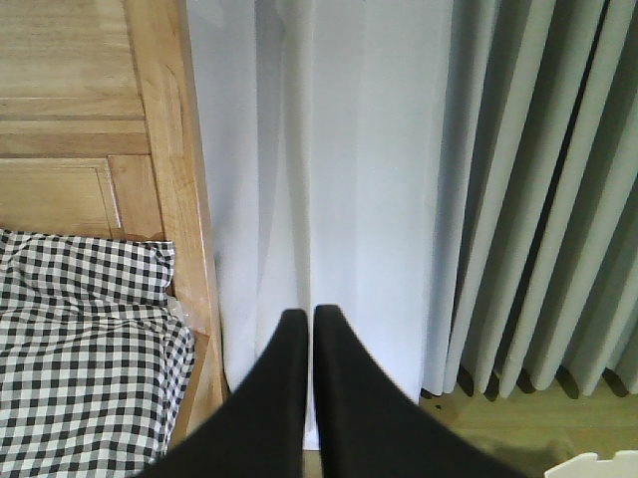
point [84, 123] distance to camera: 72cm
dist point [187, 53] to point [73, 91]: 17cm
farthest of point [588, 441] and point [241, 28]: point [588, 441]
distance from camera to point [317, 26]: 72cm
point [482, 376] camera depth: 124cm
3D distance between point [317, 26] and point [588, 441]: 114cm
